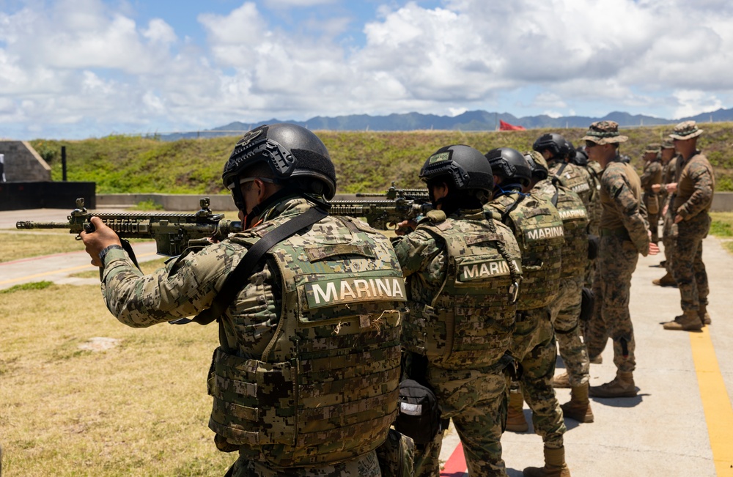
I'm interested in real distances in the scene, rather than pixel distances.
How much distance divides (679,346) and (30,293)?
389 inches

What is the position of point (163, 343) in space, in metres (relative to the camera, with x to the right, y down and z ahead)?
(-2.53, 1.31, 8.25)

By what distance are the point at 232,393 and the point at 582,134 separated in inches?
1408

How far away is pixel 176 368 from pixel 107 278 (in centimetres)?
474

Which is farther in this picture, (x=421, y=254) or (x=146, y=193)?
(x=146, y=193)

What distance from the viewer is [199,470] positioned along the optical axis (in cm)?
483

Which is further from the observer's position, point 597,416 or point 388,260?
point 597,416

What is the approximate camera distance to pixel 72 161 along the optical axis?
126 feet

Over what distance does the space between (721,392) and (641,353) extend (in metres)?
1.40

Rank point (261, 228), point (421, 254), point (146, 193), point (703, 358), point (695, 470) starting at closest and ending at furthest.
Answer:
point (261, 228)
point (421, 254)
point (695, 470)
point (703, 358)
point (146, 193)

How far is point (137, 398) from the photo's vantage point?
20.7 feet

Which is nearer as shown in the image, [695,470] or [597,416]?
[695,470]

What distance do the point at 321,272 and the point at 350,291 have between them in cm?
14

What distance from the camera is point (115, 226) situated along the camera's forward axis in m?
4.33

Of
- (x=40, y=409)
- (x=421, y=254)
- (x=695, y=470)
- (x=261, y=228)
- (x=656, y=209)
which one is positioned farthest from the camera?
(x=656, y=209)

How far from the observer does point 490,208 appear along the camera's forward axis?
480 cm

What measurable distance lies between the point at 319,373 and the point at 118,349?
6.19m

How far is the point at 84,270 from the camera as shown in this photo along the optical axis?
13531 millimetres

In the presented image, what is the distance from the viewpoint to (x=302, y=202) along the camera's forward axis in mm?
2688

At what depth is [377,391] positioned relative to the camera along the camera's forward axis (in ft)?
8.63

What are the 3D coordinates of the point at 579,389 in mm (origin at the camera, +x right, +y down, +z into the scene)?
(1868, 1325, 5809)

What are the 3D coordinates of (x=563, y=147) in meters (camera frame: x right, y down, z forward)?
(2.16, -1.00, 7.28)

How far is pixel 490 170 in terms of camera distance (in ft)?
13.3
